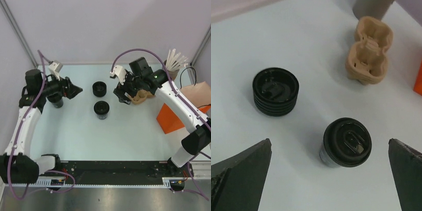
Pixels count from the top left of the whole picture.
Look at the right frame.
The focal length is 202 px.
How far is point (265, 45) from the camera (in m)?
0.503
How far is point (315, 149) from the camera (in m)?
0.436
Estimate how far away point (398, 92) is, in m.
0.571
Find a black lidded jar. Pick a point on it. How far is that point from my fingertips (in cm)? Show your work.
Where the fingertips would meet: pixel (329, 144), depth ≈ 14.9 cm
Black lidded jar: pixel (329, 145), depth ≈ 33.7 cm
Ahead = object depth − fingertip depth = 33.7 − 14.9 = 18.8 cm
Right of the fingertips ≈ -0.1 cm
Down from the fingertips ≈ 2.3 cm
Straight-line distance = √(ahead² + right² + down²) = √(18.8² + (-0.1)² + 2.3²) = 18.9 cm
